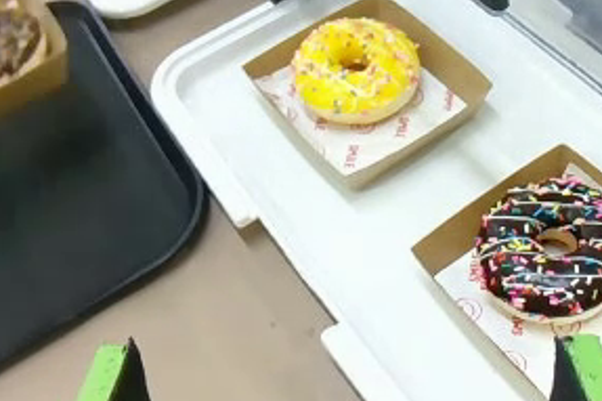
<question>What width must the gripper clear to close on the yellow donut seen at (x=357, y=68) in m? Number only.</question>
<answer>0.092</answer>
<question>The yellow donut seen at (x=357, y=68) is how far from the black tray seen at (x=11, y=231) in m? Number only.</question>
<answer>0.309</answer>
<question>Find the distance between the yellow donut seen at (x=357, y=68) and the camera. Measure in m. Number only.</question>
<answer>0.586</answer>
